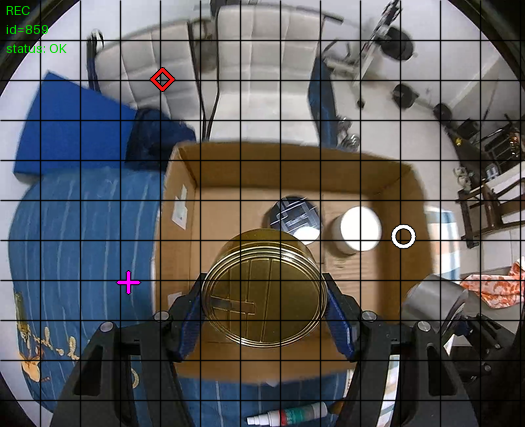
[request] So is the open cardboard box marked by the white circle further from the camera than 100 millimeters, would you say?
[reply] Yes
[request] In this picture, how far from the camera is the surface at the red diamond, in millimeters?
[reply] 520 millimeters
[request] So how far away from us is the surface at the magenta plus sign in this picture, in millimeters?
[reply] 260 millimeters
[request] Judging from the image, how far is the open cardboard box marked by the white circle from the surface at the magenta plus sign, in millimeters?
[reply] 445 millimeters
